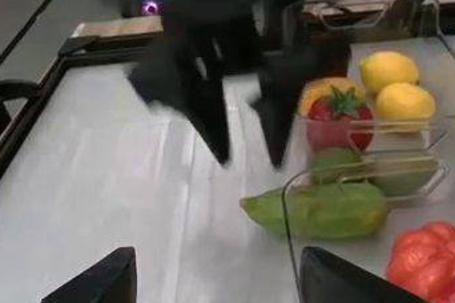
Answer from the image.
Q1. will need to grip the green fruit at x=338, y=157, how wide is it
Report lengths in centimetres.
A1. About 4.5 cm across.

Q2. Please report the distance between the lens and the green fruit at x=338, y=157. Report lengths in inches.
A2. Roughly 15.7 in from the viewpoint.

